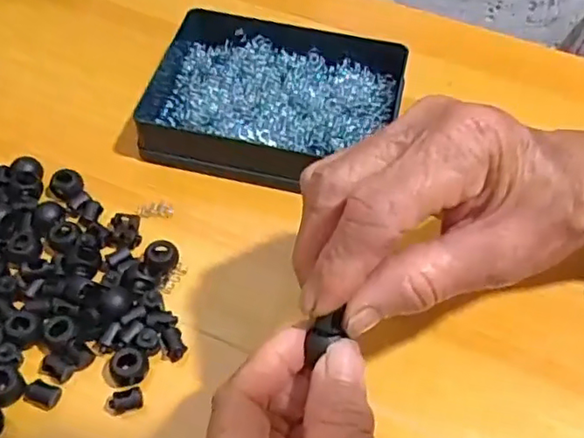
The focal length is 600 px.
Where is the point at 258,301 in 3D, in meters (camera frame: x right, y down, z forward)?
(-0.017, 0.042, 0.310)

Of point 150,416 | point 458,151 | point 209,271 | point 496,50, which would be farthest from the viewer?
point 496,50

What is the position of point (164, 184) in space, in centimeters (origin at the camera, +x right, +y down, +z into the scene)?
(-7.4, -2.0, 35.1)

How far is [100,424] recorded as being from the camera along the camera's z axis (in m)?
0.274

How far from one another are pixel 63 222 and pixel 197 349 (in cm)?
10.1

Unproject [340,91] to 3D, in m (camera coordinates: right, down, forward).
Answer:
(0.030, -0.079, 0.378)

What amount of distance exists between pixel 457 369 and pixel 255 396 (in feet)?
0.421

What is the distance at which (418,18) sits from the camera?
0.444m

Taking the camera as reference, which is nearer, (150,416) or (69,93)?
(150,416)

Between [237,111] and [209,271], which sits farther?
[237,111]

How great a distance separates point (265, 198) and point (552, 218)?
176 mm

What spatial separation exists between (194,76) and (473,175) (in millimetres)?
238

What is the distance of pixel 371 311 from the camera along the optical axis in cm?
21.6

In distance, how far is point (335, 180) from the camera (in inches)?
8.34

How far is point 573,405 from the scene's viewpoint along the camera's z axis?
0.930 feet

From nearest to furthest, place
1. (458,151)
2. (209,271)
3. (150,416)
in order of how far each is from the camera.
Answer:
1. (458,151)
2. (150,416)
3. (209,271)

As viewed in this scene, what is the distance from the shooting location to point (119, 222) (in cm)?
32.8

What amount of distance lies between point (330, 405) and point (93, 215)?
0.625ft

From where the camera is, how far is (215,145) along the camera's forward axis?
33.9 centimetres

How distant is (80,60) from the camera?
1.355 feet

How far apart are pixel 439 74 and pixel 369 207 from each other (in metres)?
0.248

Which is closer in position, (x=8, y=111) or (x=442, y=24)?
(x=8, y=111)

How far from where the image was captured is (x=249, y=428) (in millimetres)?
198
